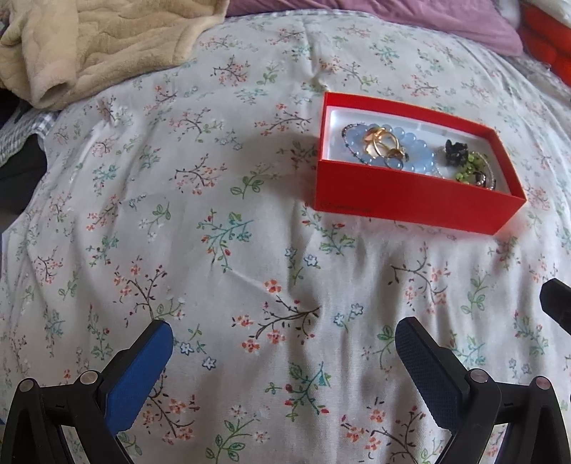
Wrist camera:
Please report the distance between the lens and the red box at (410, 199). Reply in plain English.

The red box at (410, 199) is at a depth of 0.180 metres.

